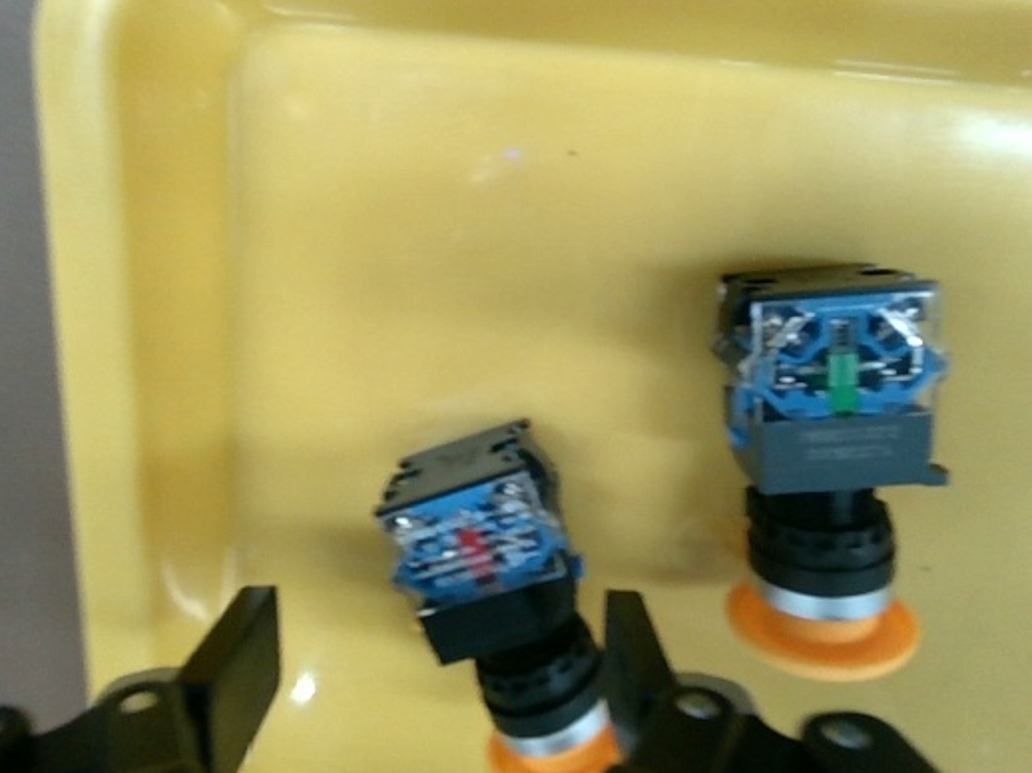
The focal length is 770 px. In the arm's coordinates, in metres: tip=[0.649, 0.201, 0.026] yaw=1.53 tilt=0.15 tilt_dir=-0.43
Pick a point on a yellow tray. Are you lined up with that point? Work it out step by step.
Yellow tray: pixel (419, 146)
Going straight down, the gripper lands at: (446, 624)
Offset right in the image ≈ -0.006 m
Offset up in the image ≈ 0.098 m
Image right, in the arm's axes = (cos(yaw), sin(yaw)) = (cos(1.53), sin(1.53)) = (0.041, 0.999)
Image up, in the arm's axes = (-sin(yaw), cos(yaw)) = (-0.999, 0.041)
Move = offset right · image right + offset up · image up = -0.006 · (0.041, 0.999) + 0.098 · (-0.999, 0.041) = (-0.098, -0.002) m
New position = tip + move = (0.649, 0.201) + (-0.098, -0.002) = (0.551, 0.199) m
Distance to move = √((-0.098)² + (-0.002)²) = 0.098 m
Lined up (within 0.02 m)? 0.098 ≥ 0.02, so no
